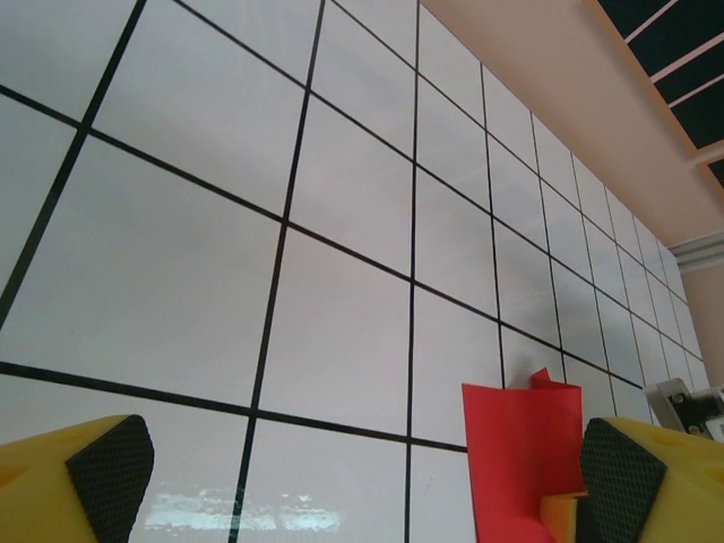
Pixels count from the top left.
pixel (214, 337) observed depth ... 19.7 cm
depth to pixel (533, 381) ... 34.9 cm
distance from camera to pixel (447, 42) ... 44.3 cm
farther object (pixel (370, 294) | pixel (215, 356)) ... pixel (370, 294)
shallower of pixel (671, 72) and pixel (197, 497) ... pixel (197, 497)
